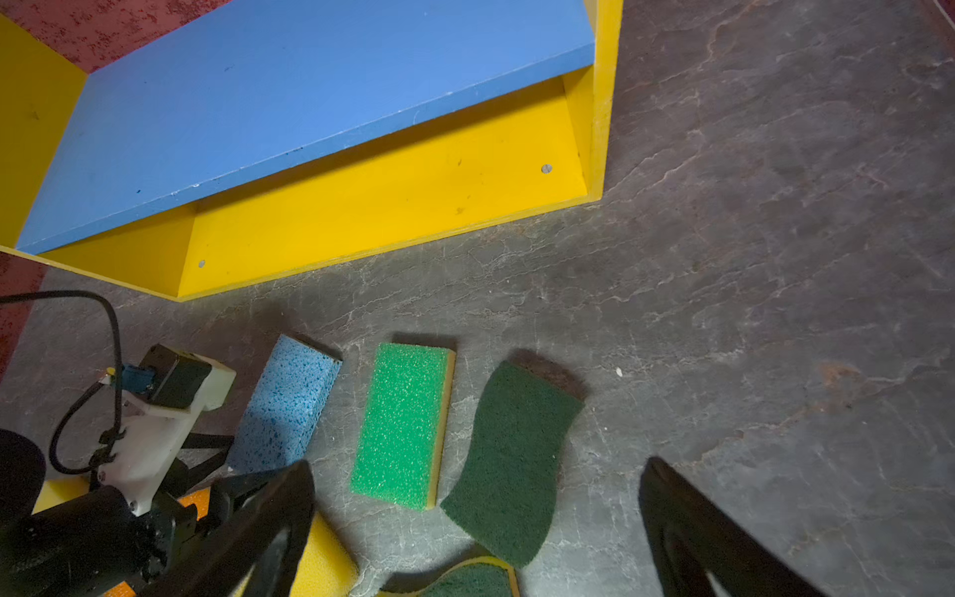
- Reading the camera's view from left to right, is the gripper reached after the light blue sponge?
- yes
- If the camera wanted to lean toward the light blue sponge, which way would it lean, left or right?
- left
